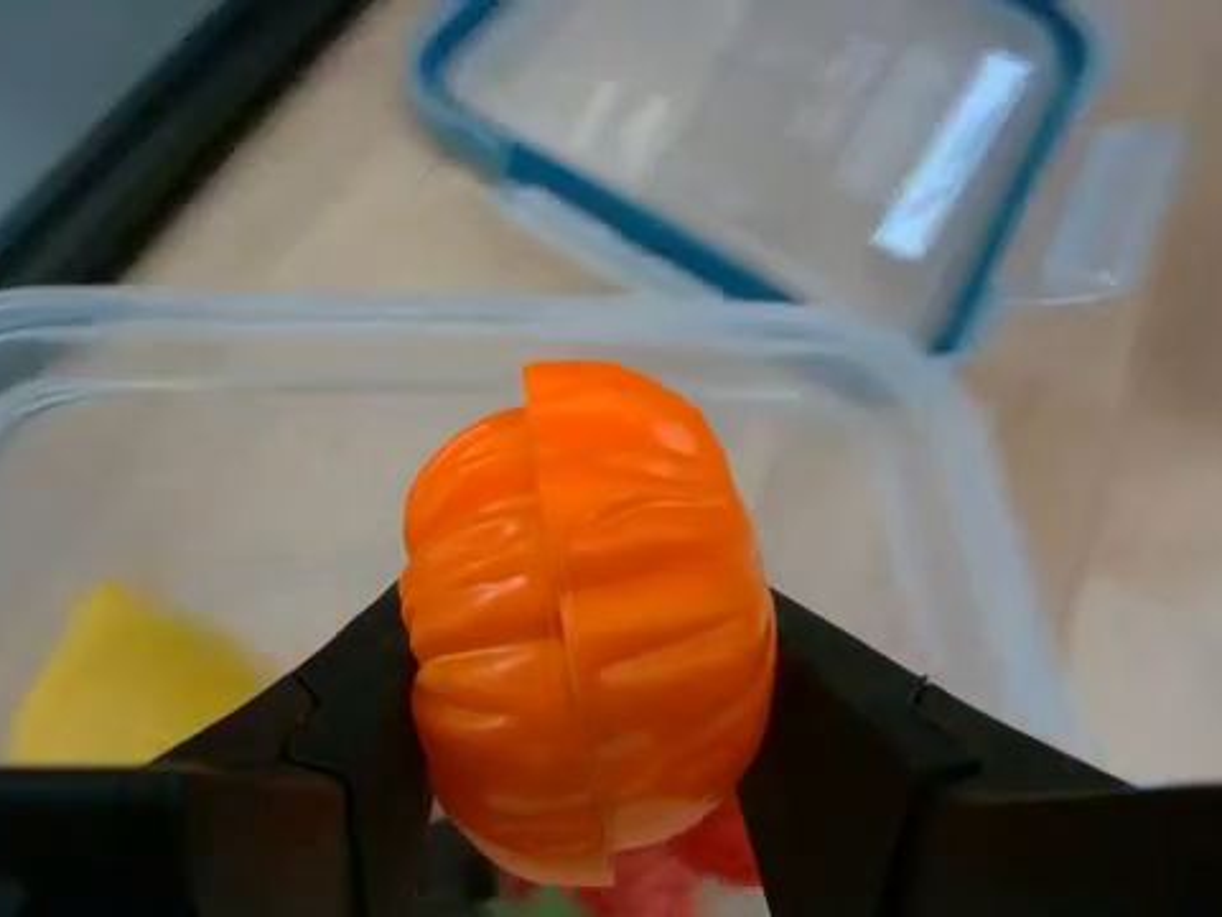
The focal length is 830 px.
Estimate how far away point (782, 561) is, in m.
0.190
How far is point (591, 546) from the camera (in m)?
0.075
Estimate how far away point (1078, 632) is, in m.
0.191
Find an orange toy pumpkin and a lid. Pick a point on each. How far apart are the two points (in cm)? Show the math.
Orange toy pumpkin: at (586, 597), depth ≈ 7.4 cm
Lid: at (795, 141), depth ≈ 23.4 cm
Offset in the image plane ≈ 12.9 cm
Depth offset = 23.4 − 7.4 = 16.0 cm
Total distance = √(offset in the image plane² + depth offset²) = √(12.9² + 16.0²) = 20.6 cm
